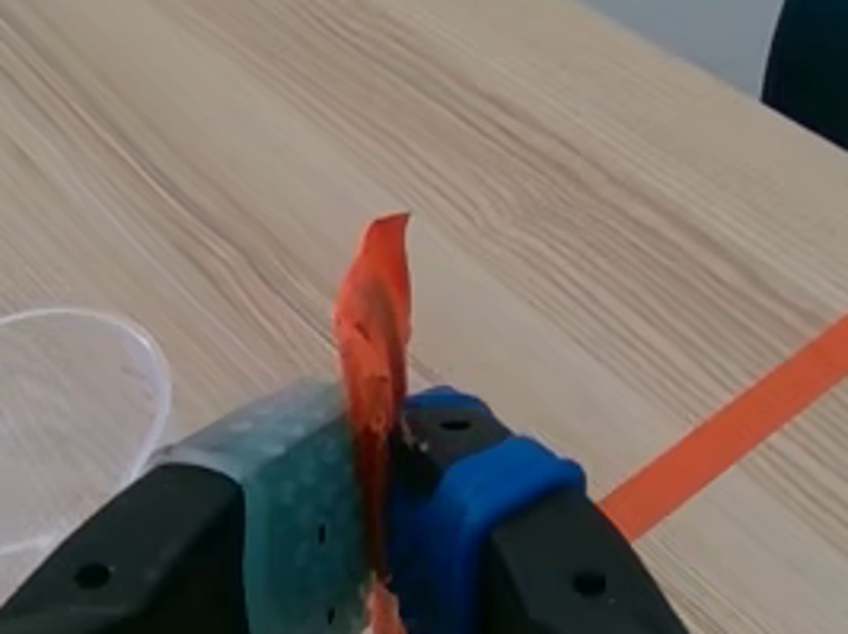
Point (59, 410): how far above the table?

0.044 m

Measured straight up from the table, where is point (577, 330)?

0.000 m

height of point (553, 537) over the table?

0.267 m

